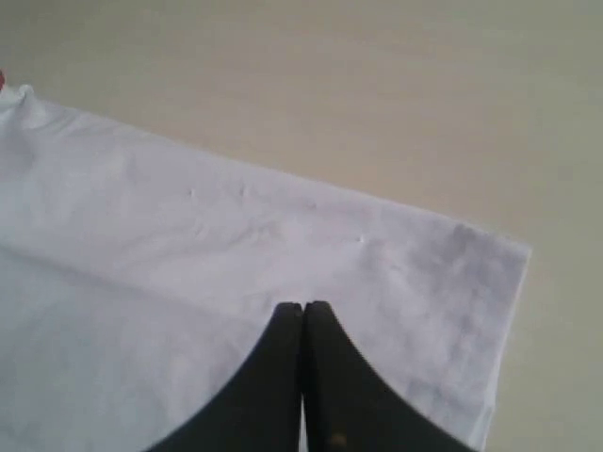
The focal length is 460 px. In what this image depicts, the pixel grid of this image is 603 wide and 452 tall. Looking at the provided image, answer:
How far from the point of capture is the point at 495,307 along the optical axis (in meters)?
0.26

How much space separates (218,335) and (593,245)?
22.0 cm

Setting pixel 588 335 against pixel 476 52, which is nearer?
pixel 588 335

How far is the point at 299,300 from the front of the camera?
0.866ft

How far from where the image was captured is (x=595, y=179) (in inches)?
11.52

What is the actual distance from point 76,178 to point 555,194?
0.30 meters

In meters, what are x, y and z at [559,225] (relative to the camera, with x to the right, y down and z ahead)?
(0.154, 0.011, 0.278)

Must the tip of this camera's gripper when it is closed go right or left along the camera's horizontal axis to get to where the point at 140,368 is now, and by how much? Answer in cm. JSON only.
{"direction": "left", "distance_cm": 8.5}

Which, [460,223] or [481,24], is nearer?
[460,223]

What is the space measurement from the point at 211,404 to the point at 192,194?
234mm

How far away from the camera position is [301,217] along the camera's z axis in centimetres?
29.4

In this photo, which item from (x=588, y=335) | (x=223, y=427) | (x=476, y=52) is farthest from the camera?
(x=476, y=52)

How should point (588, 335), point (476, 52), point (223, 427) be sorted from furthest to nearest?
point (476, 52)
point (588, 335)
point (223, 427)

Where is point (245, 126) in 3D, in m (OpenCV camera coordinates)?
(-0.039, -0.059, 0.337)

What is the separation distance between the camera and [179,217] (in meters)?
0.29

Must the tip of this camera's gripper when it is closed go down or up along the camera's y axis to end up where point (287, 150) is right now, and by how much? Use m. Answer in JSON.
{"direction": "up", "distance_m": 0.074}

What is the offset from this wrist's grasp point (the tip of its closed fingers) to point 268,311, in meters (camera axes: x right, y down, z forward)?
(-0.019, 0.025, 0.141)

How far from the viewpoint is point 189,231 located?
286 mm

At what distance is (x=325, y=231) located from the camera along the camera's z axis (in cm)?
28.8

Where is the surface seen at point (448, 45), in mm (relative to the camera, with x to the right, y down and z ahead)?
(118, -128, 369)

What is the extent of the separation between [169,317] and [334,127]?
171 millimetres

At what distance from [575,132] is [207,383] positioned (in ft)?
0.92

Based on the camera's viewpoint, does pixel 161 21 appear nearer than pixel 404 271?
No

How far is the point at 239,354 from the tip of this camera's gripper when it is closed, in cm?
14.1

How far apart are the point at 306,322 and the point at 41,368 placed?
0.641 ft

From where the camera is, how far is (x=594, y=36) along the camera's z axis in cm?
35.9

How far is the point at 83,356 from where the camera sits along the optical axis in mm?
242
